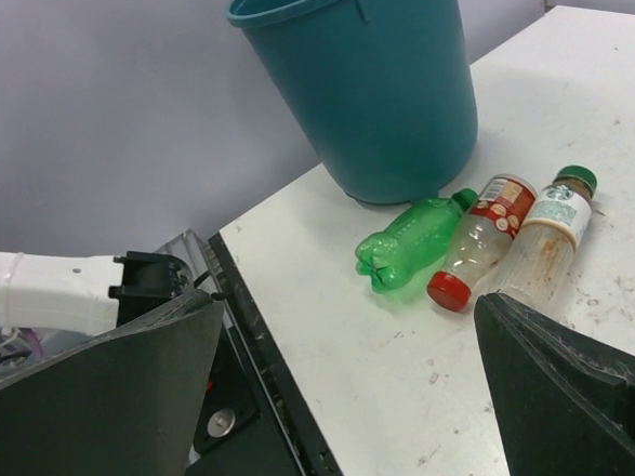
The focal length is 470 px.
From the lens, the surface at (x=356, y=462) is about 0.382 m away.
Relative to the surface at (x=514, y=330), the surface at (x=262, y=217) is further back by 0.597 m.
The surface at (x=428, y=286) lies at roughly 0.439 m from the camera.
The surface at (x=275, y=61) has a depth from the camera of 0.470 m.
